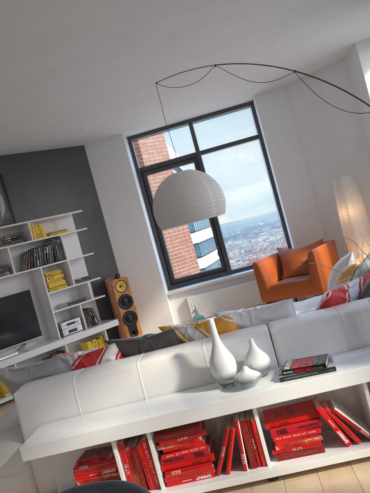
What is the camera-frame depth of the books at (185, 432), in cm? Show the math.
Edge pixels: (157, 445), (206, 430)
Physical size parallel to the image plane ≈ 28.8 cm
Size in the image = sqrt((206 - 157)^2 + (445 - 430)^2) = 51 px
Focal length ≈ 570 px
Depth = focal length * physical size / size in the image = 570 * 28.8 / 51 = 321.9 cm
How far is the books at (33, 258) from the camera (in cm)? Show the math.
Edge pixels: (31, 249), (33, 268)
Physical size parallel to the image plane ≈ 24.6 cm
Size in the image = sqrt((33 - 31)^2 + (268 - 249)^2) = 19 px
Depth = focal length * physical size / size in the image = 570 * 24.6 / 19 = 738.0 cm
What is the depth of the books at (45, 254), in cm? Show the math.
Edge pixels: (44, 245), (47, 264)
Physical size parallel to the image plane ≈ 25.1 cm
Size in the image = sqrt((47 - 44)^2 + (264 - 245)^2) = 19 px
Depth = focal length * physical size / size in the image = 570 * 25.1 / 19 = 753.0 cm
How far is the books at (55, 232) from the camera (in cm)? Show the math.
Edge pixels: (46, 235), (67, 230)
Physical size parallel to the image plane ≈ 28.8 cm
Size in the image = sqrt((67 - 46)^2 + (235 - 230)^2) = 22 px
Depth = focal length * physical size / size in the image = 570 * 28.8 / 22 = 746.2 cm
